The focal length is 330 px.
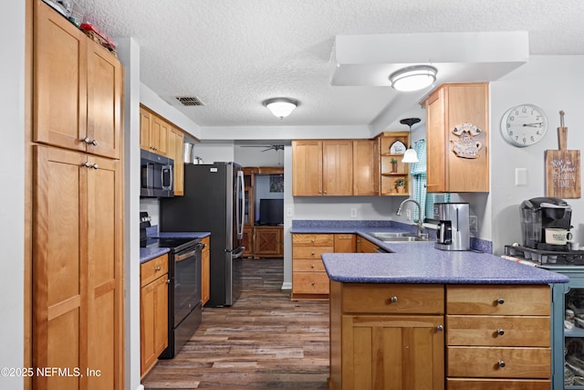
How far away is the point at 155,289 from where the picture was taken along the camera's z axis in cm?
245

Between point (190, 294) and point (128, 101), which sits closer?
point (128, 101)

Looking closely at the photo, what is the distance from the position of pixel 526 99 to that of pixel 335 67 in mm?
1428

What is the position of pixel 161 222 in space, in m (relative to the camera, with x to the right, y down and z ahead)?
(-1.60, 0.34, 3.98)

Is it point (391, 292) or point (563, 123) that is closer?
point (391, 292)

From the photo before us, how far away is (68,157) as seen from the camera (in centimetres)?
145

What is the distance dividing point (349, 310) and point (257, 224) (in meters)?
5.96

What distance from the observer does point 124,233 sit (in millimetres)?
2014

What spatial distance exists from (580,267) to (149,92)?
3529 mm

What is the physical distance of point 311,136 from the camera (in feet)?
14.9

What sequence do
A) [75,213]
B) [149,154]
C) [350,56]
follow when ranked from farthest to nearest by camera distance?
[149,154]
[350,56]
[75,213]

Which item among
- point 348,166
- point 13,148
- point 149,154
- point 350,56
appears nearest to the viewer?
point 13,148

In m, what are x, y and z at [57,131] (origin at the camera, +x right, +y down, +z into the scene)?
(-1.00, -0.27, 1.38)

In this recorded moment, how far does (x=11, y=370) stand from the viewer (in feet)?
3.83

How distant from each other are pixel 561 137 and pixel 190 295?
3.27 metres

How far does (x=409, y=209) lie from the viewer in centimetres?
425

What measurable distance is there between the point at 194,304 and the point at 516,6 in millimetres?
3335

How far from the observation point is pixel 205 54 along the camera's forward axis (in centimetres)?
227

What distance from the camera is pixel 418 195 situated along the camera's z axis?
4.14 metres

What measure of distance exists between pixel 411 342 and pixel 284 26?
187 centimetres

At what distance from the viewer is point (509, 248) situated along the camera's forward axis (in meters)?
2.25

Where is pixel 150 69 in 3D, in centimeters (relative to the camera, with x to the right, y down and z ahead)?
(-111, -98, 254)

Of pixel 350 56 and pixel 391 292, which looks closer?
pixel 391 292
